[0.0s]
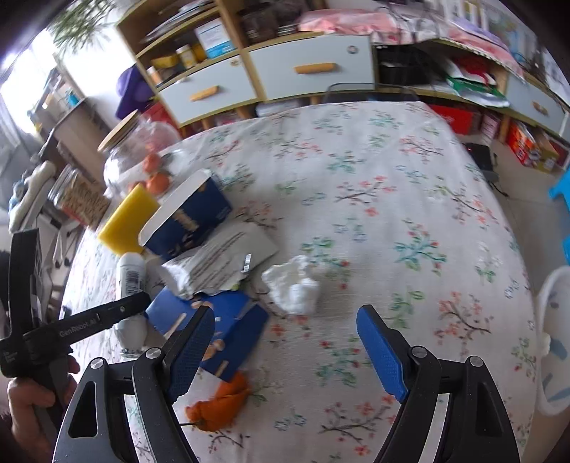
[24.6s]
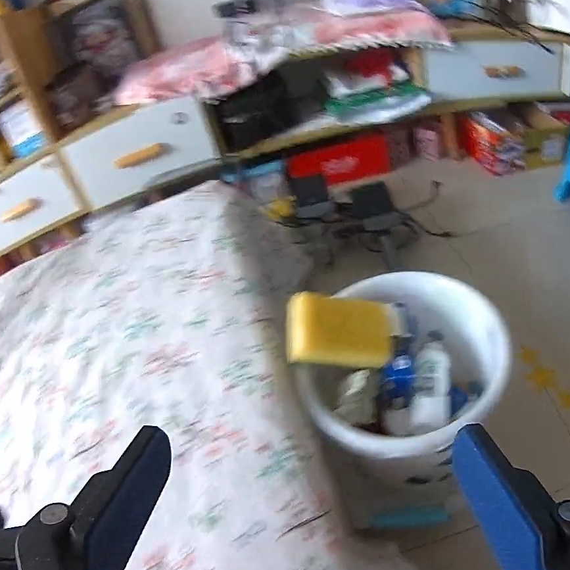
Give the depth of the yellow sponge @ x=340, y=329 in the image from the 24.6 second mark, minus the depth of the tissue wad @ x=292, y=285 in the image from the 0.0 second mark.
19.2 centimetres.

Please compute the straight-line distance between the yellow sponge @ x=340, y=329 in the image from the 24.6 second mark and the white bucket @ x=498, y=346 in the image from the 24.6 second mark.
13.7 centimetres.

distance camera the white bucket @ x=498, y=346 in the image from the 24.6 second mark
31.6 centimetres.

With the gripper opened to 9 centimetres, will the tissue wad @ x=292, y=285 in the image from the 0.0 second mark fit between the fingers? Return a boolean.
True

